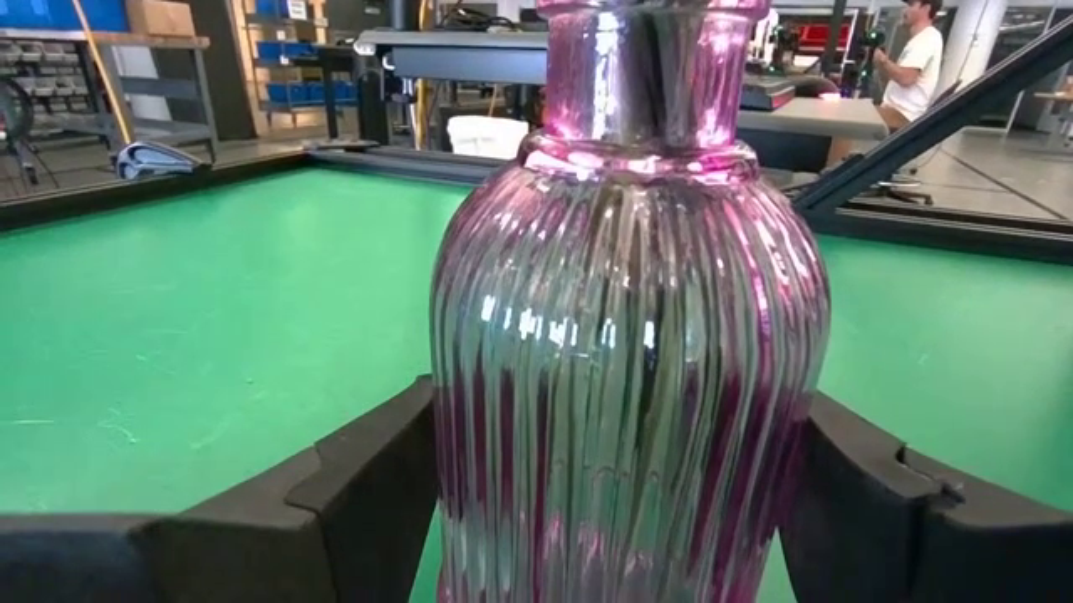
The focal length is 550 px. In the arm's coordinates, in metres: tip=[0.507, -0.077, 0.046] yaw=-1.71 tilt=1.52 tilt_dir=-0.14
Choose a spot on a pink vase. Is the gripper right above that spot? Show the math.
Pink vase: at (631, 302)
Going straight down, the gripper lands at: (564, 595)
Gap right in the image ≈ -0.001 m
Gap up in the image ≈ -0.027 m, after correcting for the viewing angle (in raw pixels, the point is above the landing spot)
Image right, in the arm's axes = (cos(yaw), sin(yaw)) = (cos(-1.71), sin(-1.71)) = (-0.139, -0.990)
Image up, in the arm's axes = (-sin(yaw), cos(yaw)) = (0.990, -0.139)
Move = gap right × image right + gap up × image up = -0.001 × (-0.139, -0.990) + (-0.027) × (0.990, -0.139) = (-0.027, 0.005) m
Target = tip + move = (0.507, -0.077) + (-0.027, 0.005) = (0.480, -0.072) m
Distance to move = √((-0.027)² + 0.005²) = 0.027 m
Lined up (within 0.02 m)? 0.027 ≥ 0.02, so no
